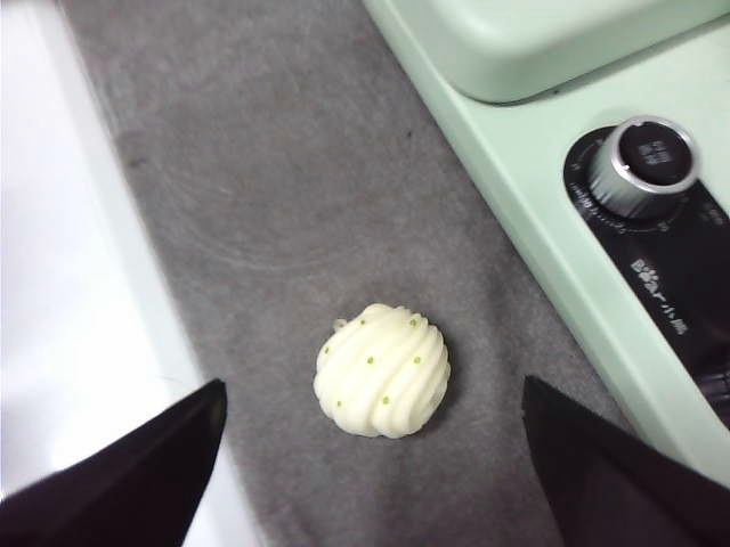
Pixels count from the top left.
To grasp the knob at (642, 170), what opening width is needed? In mm, please. Digits only. 31
From where this photo was taken, how far away is the knob at (642, 170)? In mm, please. Digits only. 180
